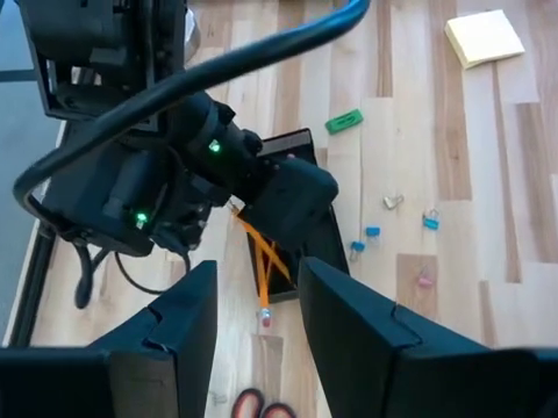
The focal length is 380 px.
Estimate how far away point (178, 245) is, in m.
0.280
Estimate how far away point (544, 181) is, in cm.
45.4
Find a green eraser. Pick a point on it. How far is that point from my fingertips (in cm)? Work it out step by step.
Where the fingertips would meet: pixel (260, 277), depth ~ 11.0 cm
Green eraser: pixel (345, 121), depth ~ 52.8 cm
Ahead = object depth - fingertip depth = 52.8 - 11.0 = 41.8 cm
Right of the fingertips ~ 15.9 cm
Down from the fingertips ~ -14.7 cm
Total distance = sqrt(ahead**2 + right**2 + down**2) = sqrt(41.8**2 + 15.9**2 + (-14.7)**2) = 47.1 cm
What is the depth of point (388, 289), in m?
0.455
